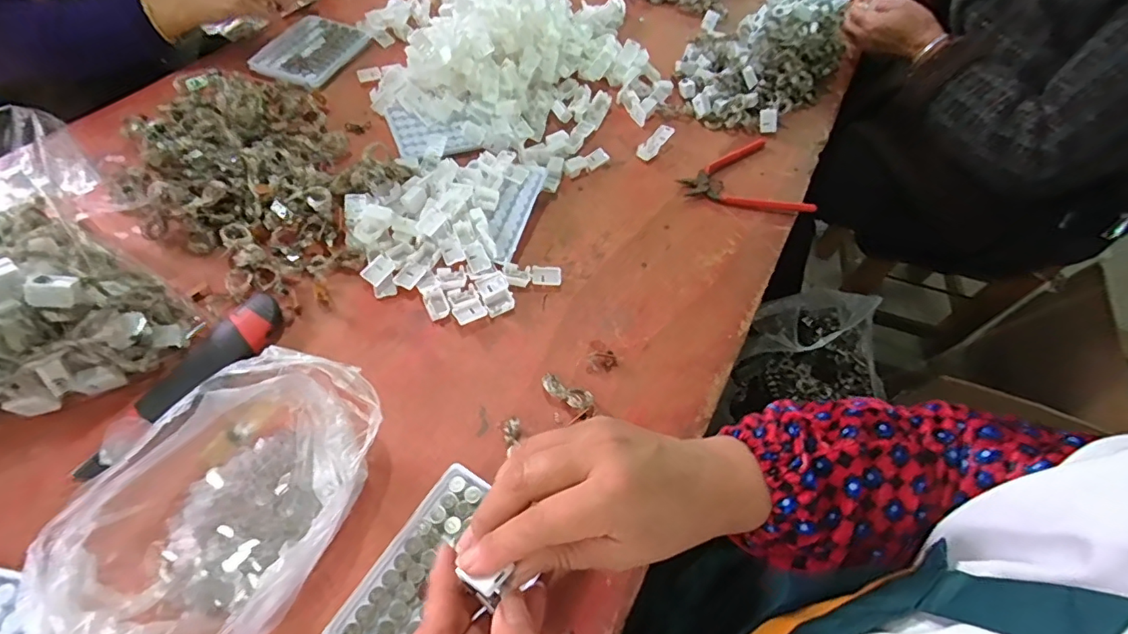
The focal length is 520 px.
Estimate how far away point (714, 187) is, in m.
0.593
